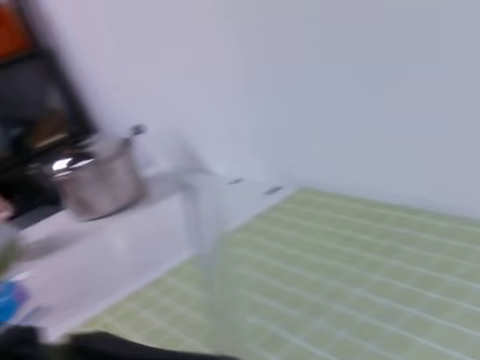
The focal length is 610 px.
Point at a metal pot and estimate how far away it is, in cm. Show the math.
Location: (96, 180)
Edges: (91, 135), (111, 213)
Size in the image = √((111 − 91)² + (213 − 135)²) = 81 px
Real size ≈ 19.8 cm
Distance = focal length × real size / size in the image = 610 × 19.8 / 81 = 149.1 cm
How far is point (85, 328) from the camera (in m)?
0.944
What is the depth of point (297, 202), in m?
1.145
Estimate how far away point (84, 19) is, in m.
1.500
